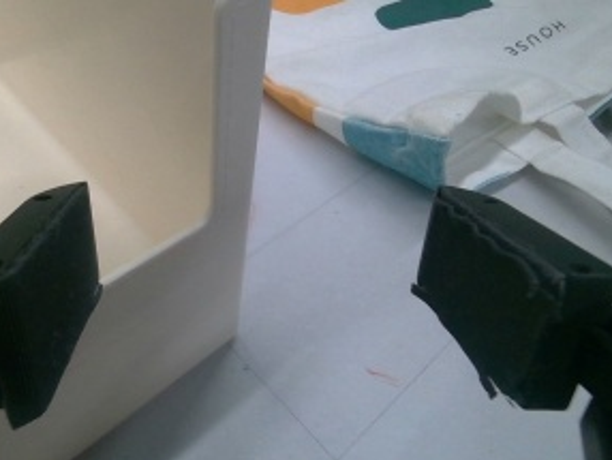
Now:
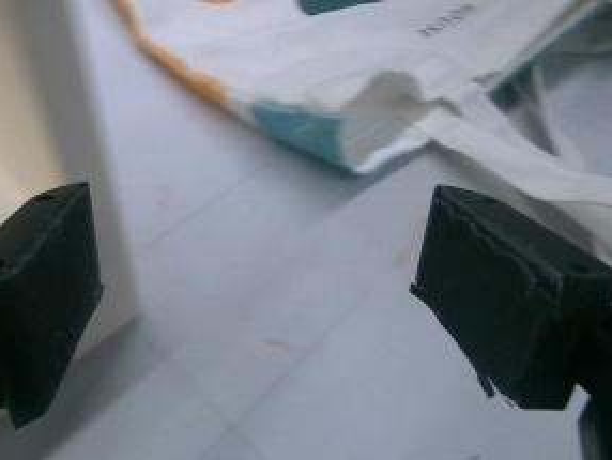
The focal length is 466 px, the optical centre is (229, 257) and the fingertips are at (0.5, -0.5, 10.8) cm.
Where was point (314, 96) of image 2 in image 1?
[417, 117]
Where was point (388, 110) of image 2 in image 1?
[480, 131]
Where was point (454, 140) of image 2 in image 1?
[554, 165]
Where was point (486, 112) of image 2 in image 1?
[590, 138]
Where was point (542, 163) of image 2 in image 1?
out of view
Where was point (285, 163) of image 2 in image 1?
[376, 184]
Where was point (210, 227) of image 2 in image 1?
[301, 247]
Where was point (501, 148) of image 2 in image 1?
[607, 177]
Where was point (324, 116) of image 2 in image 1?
[430, 138]
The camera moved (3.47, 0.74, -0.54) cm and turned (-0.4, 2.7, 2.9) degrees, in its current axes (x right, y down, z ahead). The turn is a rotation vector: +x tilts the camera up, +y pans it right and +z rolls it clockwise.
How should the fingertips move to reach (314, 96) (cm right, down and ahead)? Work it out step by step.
Match in image 1: (417, 117)
Lens distortion: small
Without the rotation = (417, 117) rotated by (0.4, -2.7, -2.9) degrees = (385, 107)
Parallax in x = 385 − 314 = 71 px
Pixels from centre = 385 − 229 = 156 px
Depth = (focal length × move right − pixels from centre × move ahead) / parallax = (466 × 3.47 − 156 × (-0.54)) / 71 = (1617.02 − (-84.24)) / 71 = 1701.26 / 71 = 24.0 cm
Right of the camera = (x − centre x) × depth / focal length = (314 − 229) × 24.0 / 466 = 4.4 cm
Down from the camera = (y − centre y) × depth / focal length = (96 − 257) × 24.0 / 466 = -8.3 cm
From the fingertips = (right, down, depth) − fingertips = (4.4, -8.3, 24.0) − (0.5, -0.5, 10.8) = (3.9, -7.8, 13.2) cm
Between the fingers? no
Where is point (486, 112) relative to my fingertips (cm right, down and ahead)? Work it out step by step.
Match in image 1: (590, 138)
Lens distortion: small
Without the rotation = (590, 138) rotated by (0.4, -2.7, -2.9) degrees = (550, 122)
Parallax in x = 550 − 486 = 64 px
Pixels from centre = 550 − 229 = 321 px
Depth = (focal length × move right − pixels from centre × move ahead) / parallax = (466 × 3.47 − 321 × (-0.54)) / 64 = (1617.02 − (-173.34)) / 64 = 1790.36 / 64 = 28.0 cm
Right of the camera ≈ 15.6 cm
Down from the camera ≈ -8.8 cm
From the fingertips = (right, down, depth) − fingertips = (15.6, -8.8, 28.0) − (0.5, -0.5, 10.8) = (15.1, -8.3, 17.2) cm
Between the fingers? no
